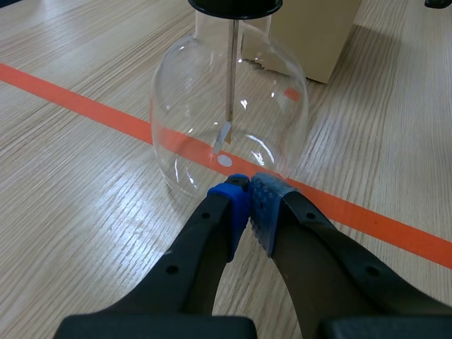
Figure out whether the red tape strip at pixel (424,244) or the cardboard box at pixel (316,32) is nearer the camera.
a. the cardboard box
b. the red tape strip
b
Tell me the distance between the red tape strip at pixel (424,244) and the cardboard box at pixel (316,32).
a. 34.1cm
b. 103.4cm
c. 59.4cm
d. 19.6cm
d
